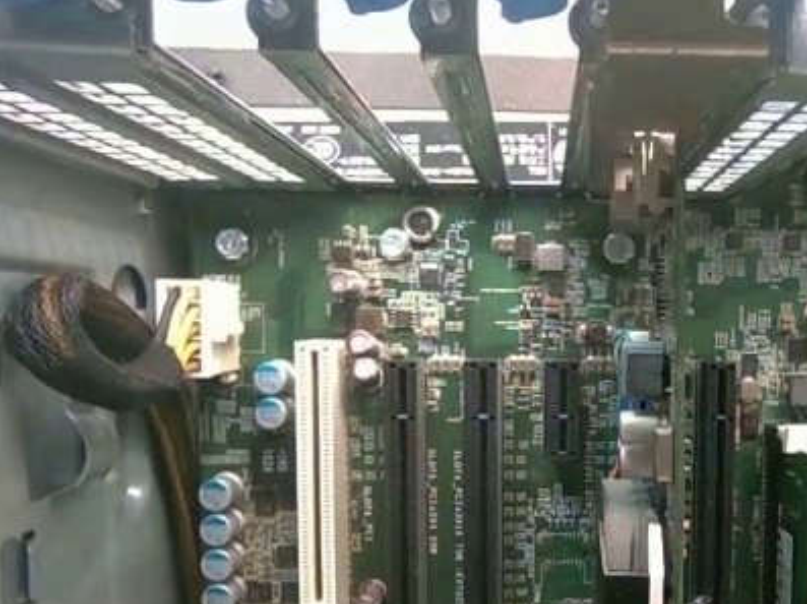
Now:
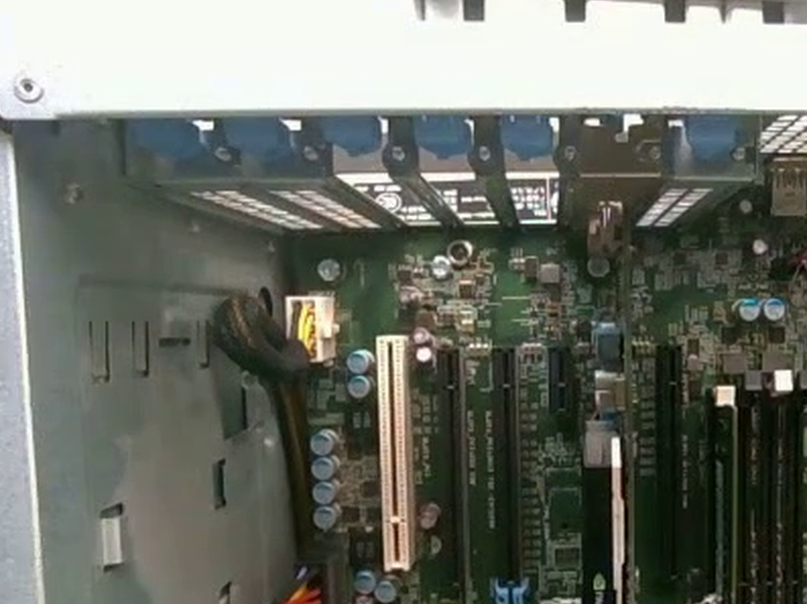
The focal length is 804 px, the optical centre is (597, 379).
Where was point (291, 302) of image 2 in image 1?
[165, 287]
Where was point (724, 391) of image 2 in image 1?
[798, 431]
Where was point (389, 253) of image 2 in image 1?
[321, 222]
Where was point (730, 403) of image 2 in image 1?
[806, 449]
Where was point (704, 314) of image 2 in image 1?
[765, 320]
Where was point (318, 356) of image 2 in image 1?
[204, 369]
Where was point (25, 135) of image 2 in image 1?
out of view
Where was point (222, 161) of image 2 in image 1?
out of view
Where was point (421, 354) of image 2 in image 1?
[362, 368]
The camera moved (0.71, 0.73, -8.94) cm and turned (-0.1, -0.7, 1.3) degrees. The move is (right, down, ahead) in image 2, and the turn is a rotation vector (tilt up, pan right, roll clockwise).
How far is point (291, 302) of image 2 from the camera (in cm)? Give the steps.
Match in image 1: (165, 287)
Lens distortion: small
Without the rotation = (165, 287) rotated by (0.1, 0.7, -1.3) degrees = (176, 296)
Parallax in x = 176 - 291 = -115 px
Pixels from centre = 176 - 597 = -421 px
Depth = (focal length * move right - pixels from centre * move ahead) / parallax = (804 * 0.71 - (-421) * (-8.94)) / (-115) = (570.84 - 3763.74) / (-115) = -3192.9 / (-115) = 27.8 cm
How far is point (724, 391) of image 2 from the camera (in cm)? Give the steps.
Match in image 1: (798, 431)
Lens distortion: small
Without the rotation = (798, 431) rotated by (0.1, 0.7, -1.3) degrees = (810, 425)
Parallax in x = 810 - 724 = 86 px
Pixels from centre = 810 - 597 = 213 px
Depth = (focal length * move right - pixels from centre * move ahead) / parallax = (804 * 0.71 - 213 * (-8.94)) / 86 = (570.84 - (-1904.22)) / 86 = 2475.06 / 86 = 28.8 cm
